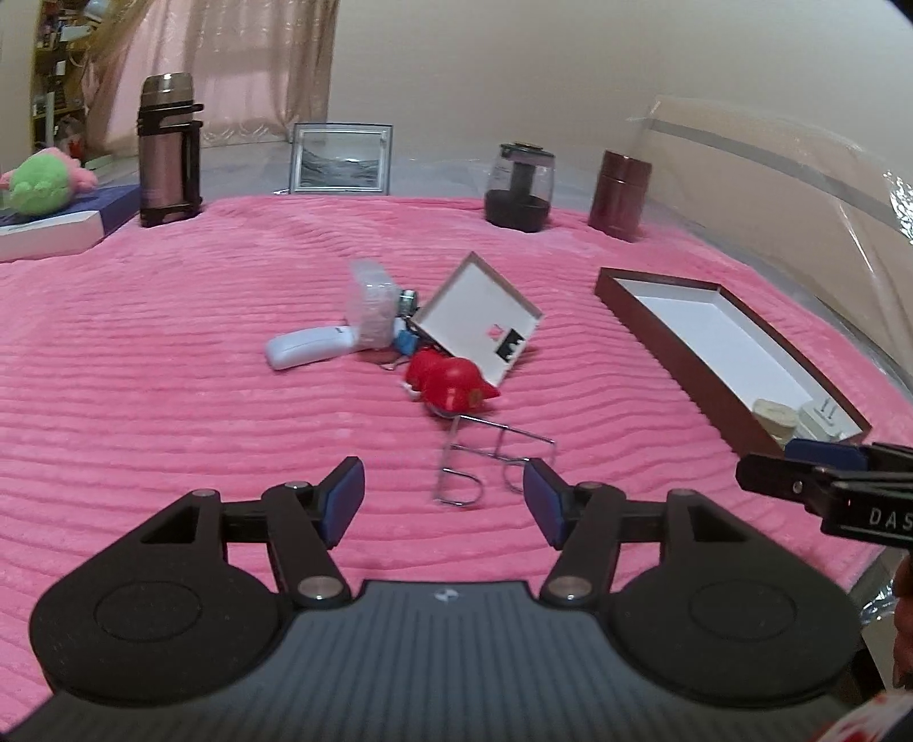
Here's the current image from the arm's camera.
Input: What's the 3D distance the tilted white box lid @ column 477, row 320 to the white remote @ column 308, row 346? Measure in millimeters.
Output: approx. 143 mm
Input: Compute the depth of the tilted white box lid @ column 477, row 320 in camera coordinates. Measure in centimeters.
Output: approx. 35.8 cm
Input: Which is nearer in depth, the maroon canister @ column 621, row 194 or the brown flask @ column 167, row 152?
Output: the brown flask
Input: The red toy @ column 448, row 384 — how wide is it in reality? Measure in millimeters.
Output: approx. 44 mm
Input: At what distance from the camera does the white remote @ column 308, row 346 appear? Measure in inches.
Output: approx. 13.5 in
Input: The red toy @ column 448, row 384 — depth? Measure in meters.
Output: approx. 0.296 m
